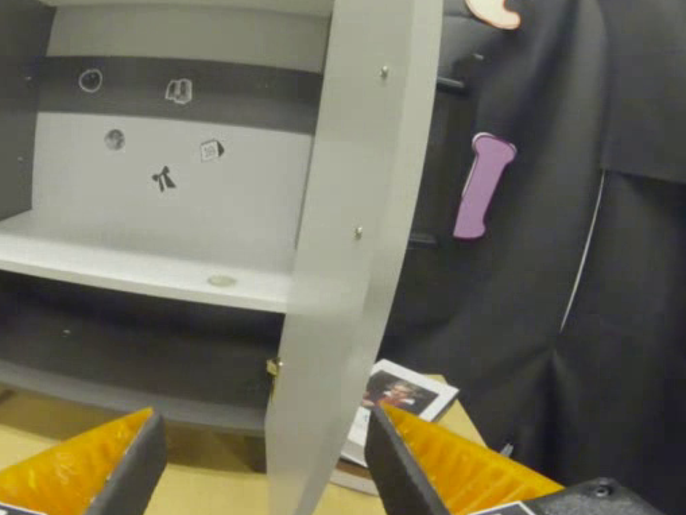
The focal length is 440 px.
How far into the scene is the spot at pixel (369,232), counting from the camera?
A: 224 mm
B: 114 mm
A
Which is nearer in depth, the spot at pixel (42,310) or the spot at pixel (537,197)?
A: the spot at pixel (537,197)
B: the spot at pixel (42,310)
B
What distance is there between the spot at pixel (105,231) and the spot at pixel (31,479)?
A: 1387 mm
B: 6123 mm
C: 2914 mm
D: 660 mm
D
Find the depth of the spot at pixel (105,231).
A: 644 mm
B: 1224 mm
A
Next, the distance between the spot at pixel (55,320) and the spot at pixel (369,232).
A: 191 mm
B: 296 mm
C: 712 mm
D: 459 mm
C
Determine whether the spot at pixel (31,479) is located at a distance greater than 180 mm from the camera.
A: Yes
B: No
B
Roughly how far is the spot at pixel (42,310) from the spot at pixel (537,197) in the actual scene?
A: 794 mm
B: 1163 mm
B
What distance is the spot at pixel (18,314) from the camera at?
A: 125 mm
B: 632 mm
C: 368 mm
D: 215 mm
B
